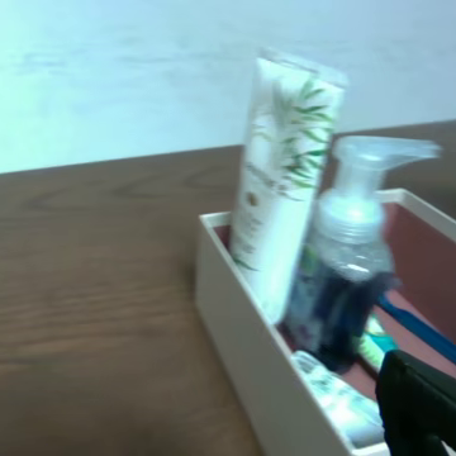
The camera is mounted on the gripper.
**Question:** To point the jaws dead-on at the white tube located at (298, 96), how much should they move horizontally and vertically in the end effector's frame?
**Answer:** Slide 6.7 cm right and 3.9 cm up.

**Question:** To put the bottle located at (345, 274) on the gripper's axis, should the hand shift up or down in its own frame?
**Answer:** The gripper should go down.

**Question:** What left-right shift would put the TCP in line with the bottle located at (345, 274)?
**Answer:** Something like 10.7 cm right.

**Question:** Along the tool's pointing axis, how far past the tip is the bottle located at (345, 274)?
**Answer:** Approximately 14.5 cm.

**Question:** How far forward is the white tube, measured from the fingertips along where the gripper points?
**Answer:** Approx. 15.6 cm.

